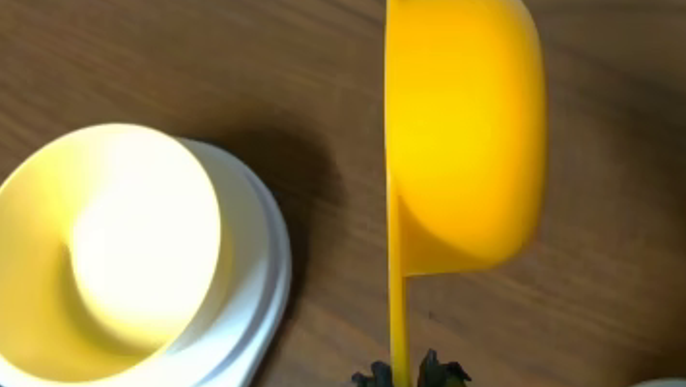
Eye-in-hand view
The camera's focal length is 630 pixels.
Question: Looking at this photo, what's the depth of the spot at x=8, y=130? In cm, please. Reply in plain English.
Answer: Around 41.9 cm.

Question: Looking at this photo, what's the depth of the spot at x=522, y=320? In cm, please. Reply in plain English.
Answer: Around 32.1 cm.

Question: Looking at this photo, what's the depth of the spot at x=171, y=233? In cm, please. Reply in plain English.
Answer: Around 31.9 cm.

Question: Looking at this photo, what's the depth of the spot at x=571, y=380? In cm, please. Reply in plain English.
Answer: Around 30.6 cm.

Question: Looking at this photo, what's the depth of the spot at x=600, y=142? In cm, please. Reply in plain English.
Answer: Around 34.5 cm.

